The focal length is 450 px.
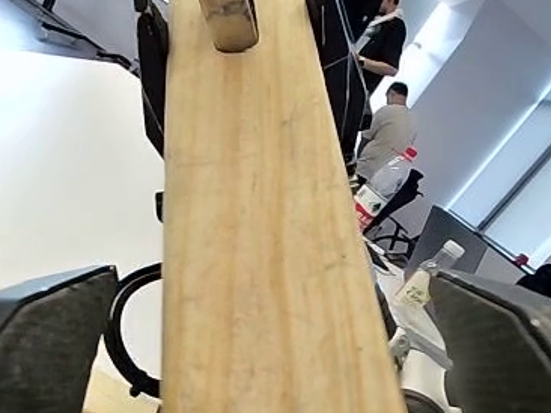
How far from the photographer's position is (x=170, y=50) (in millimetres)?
133

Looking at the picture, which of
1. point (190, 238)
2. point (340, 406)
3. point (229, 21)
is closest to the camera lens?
point (340, 406)

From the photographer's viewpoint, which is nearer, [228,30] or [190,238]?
[190,238]

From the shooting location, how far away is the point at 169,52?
0.133m

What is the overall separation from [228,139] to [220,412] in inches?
2.48

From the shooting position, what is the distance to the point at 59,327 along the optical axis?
0.256 ft

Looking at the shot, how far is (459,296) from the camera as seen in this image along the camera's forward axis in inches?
3.38

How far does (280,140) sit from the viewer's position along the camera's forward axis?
0.359ft

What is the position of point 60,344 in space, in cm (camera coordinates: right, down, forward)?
(-3.7, 2.4, 7.8)

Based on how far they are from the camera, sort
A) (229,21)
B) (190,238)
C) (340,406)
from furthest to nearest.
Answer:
1. (229,21)
2. (190,238)
3. (340,406)

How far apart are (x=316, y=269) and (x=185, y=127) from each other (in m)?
0.050

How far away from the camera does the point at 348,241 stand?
0.093m

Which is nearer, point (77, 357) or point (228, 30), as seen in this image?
point (77, 357)

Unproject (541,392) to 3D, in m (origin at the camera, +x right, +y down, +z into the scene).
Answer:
(0.036, 0.025, 0.059)

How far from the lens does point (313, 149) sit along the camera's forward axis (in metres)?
0.107

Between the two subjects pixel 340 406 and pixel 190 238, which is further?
pixel 190 238

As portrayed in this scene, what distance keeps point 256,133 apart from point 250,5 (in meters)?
0.043

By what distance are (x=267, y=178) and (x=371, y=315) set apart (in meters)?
0.039

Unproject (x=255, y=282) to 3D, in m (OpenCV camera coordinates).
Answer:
(-0.004, 0.015, 0.088)

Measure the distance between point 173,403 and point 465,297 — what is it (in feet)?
0.183

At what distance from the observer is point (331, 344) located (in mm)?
79

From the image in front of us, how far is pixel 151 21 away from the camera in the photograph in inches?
5.62

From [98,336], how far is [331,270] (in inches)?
2.01
